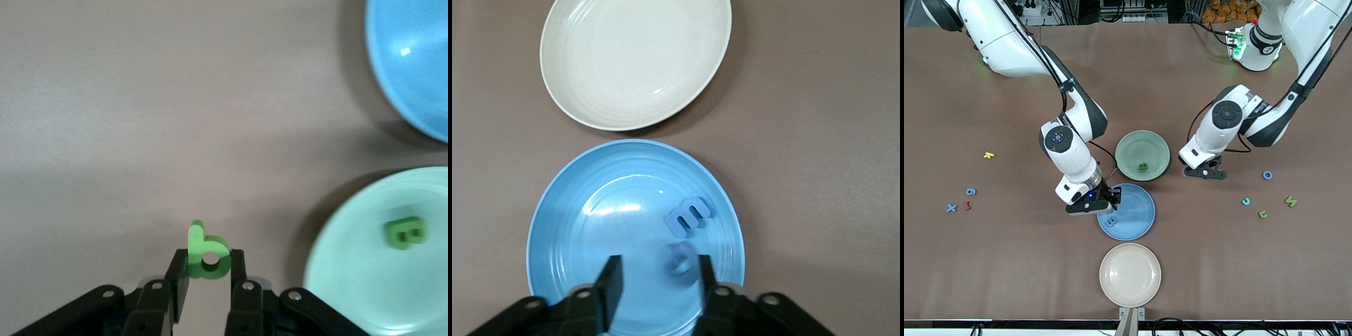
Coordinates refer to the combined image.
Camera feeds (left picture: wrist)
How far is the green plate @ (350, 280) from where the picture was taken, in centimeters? 23.8 cm
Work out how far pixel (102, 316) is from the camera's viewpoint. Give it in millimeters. 101 mm
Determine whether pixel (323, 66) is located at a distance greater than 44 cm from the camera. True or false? false
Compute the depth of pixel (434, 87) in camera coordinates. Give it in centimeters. 21.6 cm
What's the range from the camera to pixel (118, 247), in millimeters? 235 mm
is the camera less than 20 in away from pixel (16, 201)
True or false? true
